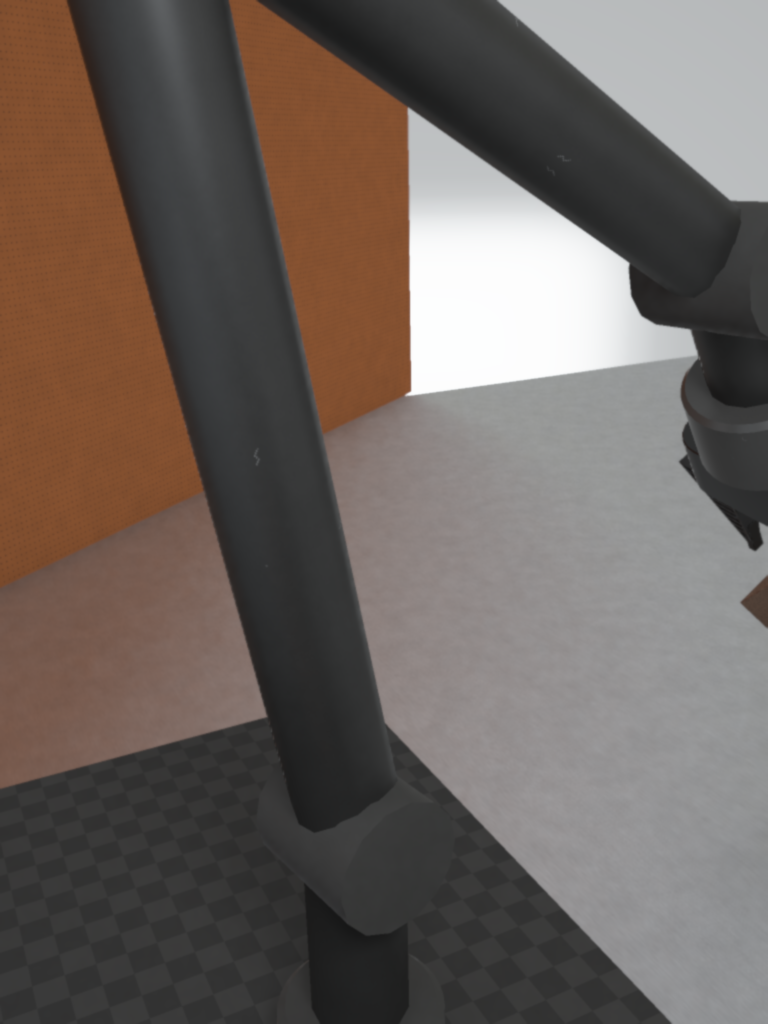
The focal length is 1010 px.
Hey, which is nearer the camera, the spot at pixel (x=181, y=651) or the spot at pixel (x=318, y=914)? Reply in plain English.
It's the spot at pixel (x=318, y=914).
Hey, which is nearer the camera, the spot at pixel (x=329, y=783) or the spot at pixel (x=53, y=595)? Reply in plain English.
It's the spot at pixel (x=329, y=783).
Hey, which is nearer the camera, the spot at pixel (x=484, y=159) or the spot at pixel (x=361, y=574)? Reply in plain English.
It's the spot at pixel (x=484, y=159).
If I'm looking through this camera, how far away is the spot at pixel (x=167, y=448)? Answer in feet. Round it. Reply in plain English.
That's 12 ft.
